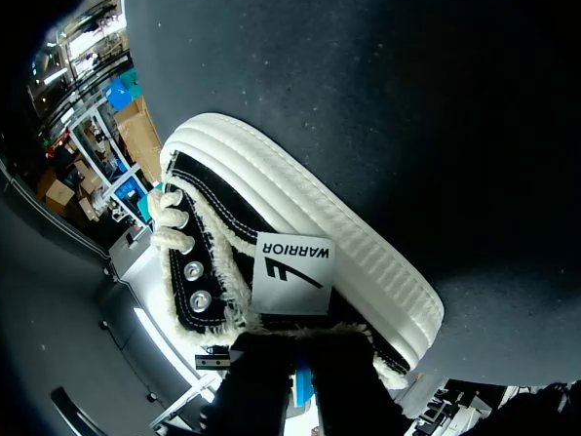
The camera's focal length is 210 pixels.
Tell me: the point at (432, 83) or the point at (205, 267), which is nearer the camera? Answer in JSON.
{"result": "point at (432, 83)"}

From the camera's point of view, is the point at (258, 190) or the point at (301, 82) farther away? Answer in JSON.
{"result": "point at (258, 190)"}

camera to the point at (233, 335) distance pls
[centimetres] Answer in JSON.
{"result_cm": 8.2}

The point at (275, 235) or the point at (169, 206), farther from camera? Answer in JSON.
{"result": "point at (169, 206)"}

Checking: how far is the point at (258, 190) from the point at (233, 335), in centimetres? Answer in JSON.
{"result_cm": 7.0}

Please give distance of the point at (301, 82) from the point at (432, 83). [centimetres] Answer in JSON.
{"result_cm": 5.1}

